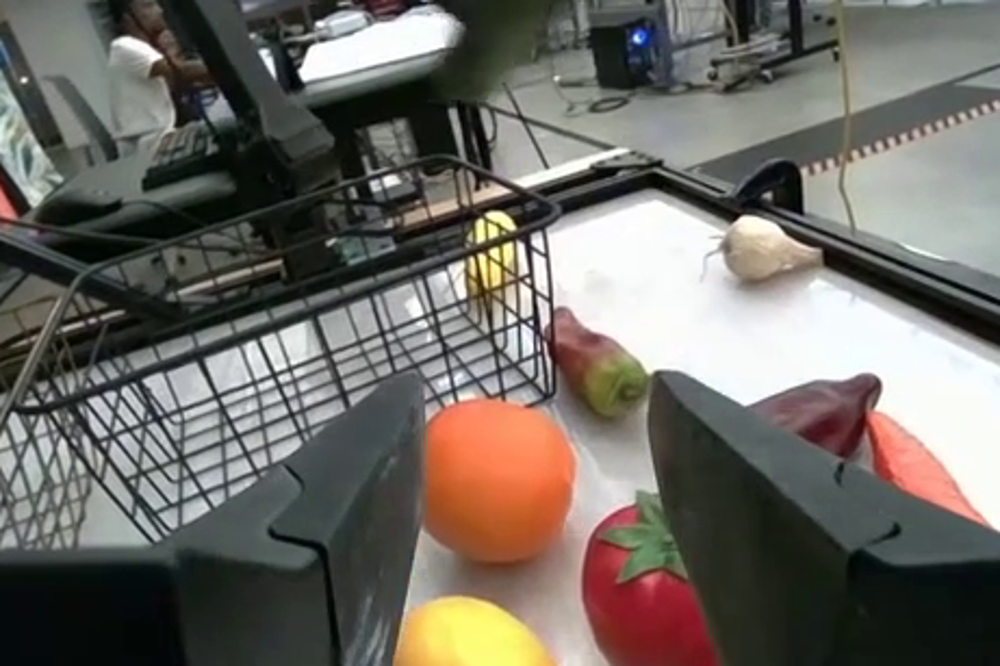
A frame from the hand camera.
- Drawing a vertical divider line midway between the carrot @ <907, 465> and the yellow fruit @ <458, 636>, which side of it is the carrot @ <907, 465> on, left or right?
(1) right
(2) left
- (1) right
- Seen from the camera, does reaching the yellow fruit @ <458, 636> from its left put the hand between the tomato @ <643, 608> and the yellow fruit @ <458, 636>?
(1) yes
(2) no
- (2) no
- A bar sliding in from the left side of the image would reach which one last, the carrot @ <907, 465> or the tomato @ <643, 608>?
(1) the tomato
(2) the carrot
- (2) the carrot
